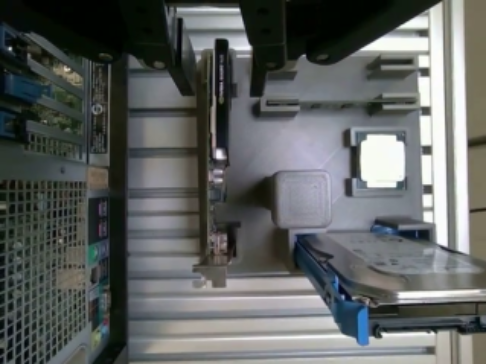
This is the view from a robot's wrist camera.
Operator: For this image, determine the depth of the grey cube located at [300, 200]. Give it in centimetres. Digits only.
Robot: 14.8
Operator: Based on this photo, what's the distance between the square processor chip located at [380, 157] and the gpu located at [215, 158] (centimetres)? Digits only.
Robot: 15.8
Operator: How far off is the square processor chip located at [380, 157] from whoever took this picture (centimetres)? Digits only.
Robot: 27.4
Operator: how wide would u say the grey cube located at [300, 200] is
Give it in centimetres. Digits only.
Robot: 2.9
